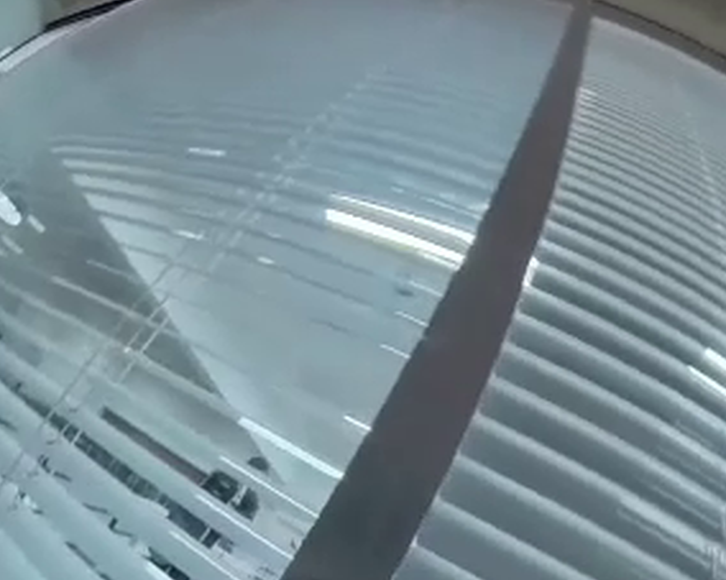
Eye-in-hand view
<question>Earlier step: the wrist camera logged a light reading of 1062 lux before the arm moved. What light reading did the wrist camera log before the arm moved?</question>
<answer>1062 lux</answer>
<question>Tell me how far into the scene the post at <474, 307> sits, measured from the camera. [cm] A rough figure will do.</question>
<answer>16</answer>
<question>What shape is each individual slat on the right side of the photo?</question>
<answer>Long, thin strip</answer>
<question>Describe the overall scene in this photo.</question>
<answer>The camera looks at a window or glass panel with horizontal slatted blinds behind it, divided by a dark grey post that runs diagonally through the view. The glass shows bright streaks of light and hazy reflections. Dark, cluttered shapes can be glimpsed between the slats at the lower left.</answer>
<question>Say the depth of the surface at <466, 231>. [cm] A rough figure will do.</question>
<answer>22</answer>
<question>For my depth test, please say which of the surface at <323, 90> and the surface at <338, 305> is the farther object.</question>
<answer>surface at <323, 90></answer>
